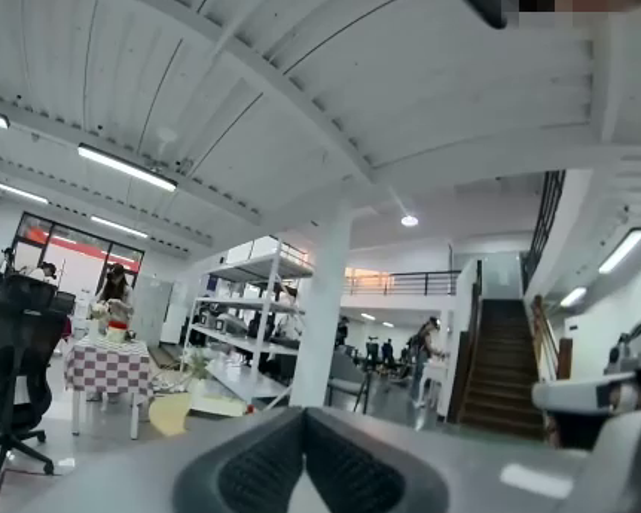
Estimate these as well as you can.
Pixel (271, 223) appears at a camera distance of 3.2 meters.
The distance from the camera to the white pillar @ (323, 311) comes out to 2.0 meters.
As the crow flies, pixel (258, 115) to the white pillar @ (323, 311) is 1.9 meters.
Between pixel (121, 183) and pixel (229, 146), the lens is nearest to pixel (229, 146).
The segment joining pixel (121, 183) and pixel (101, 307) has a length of 2.6 meters.
